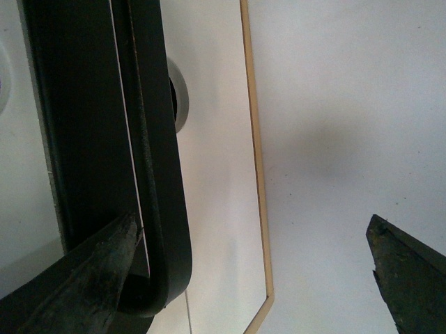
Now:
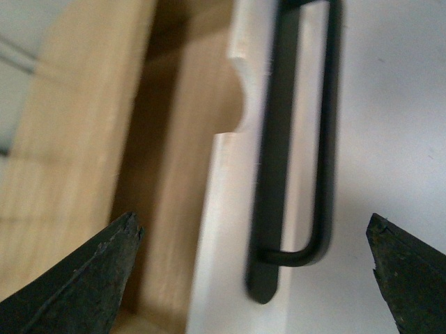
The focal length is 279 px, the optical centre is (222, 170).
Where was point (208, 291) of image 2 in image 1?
out of view
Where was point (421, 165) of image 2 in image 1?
out of view
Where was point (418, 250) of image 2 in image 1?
on the gripper
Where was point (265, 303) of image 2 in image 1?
out of view
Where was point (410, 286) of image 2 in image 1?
on the gripper
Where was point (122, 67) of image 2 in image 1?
out of view
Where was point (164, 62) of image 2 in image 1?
out of view
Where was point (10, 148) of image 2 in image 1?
out of view
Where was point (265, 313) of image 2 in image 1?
out of view
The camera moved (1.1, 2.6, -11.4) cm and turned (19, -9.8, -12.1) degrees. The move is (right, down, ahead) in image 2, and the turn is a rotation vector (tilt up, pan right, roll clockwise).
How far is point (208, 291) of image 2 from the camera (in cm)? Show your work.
Match in image 1: out of view, so can't triangulate
Estimated depth: about 11.5 cm
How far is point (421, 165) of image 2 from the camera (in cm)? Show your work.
Match in image 1: out of view, so can't triangulate
Estimated depth: about 24.3 cm
